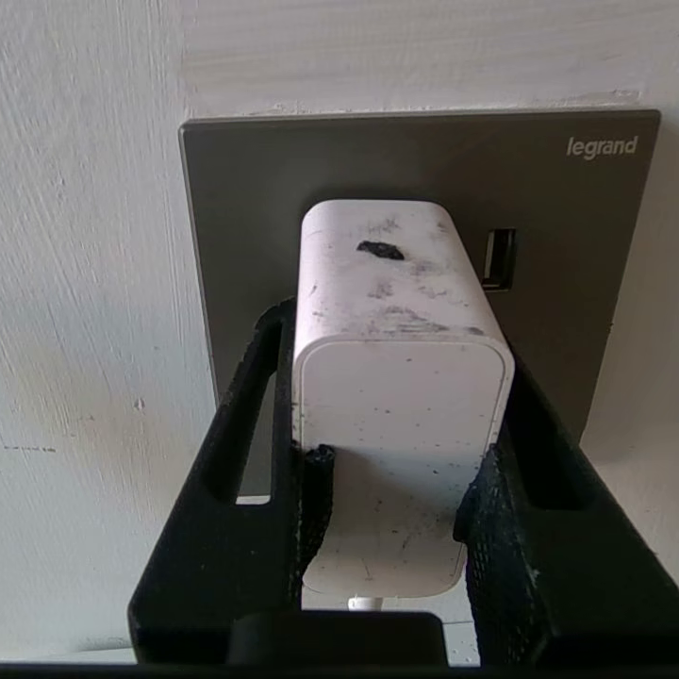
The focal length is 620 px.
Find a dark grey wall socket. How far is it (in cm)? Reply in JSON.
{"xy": [535, 175], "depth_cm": 12.7}
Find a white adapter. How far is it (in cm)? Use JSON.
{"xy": [401, 375], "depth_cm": 8.9}
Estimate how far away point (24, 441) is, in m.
0.16
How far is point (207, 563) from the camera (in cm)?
7.2
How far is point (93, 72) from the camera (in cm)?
12.1
